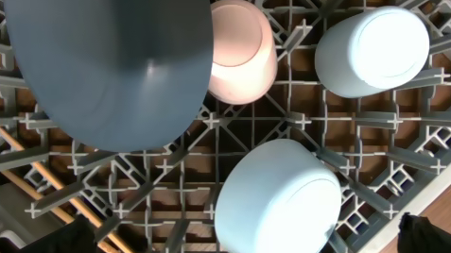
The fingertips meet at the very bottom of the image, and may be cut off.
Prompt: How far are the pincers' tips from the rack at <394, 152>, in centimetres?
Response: The fingertips are 27.7 cm from the rack at <394, 152>.

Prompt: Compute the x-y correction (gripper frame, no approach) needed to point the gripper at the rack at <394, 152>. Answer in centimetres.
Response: The in-plane displacement from the gripper axis to the rack at <394, 152> amounts to 16.0 cm to the right and 8.1 cm down.

